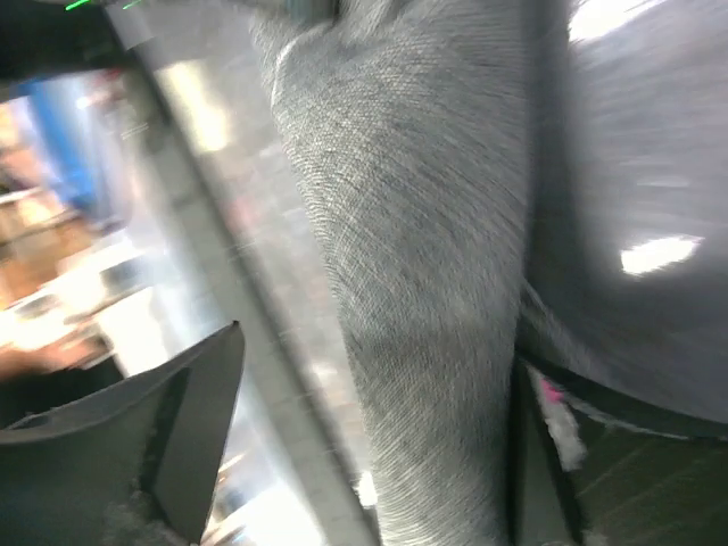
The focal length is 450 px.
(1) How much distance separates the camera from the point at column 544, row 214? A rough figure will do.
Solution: Estimated at 12 centimetres.
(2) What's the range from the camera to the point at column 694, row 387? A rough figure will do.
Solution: It's about 11 centimetres away.
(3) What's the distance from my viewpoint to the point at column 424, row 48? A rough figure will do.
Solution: That's 10 centimetres.
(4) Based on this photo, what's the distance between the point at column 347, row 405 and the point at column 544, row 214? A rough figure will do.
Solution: Somewhere around 18 centimetres.
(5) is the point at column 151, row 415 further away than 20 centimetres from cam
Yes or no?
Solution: no
